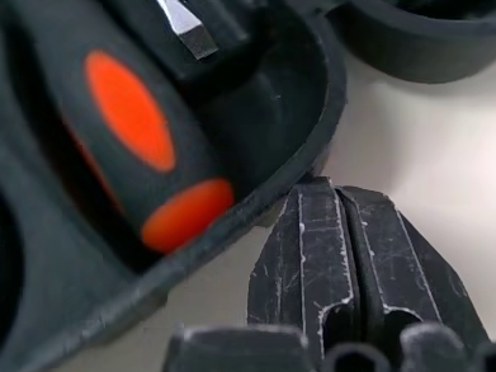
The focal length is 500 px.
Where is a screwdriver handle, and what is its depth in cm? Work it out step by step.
Pixel: (130, 135)
Endpoints: (60, 113), (145, 57)
Span in the image = √((145 − 60)² + (113 − 57)²) = 102 px
Real span ≈ 2.2 cm
Distance from the camera = focal length × real span / span in the image = 500 × 2.2 / 102 = 10.8 cm
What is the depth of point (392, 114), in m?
0.138
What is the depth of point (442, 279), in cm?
6.9
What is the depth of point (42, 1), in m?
0.117
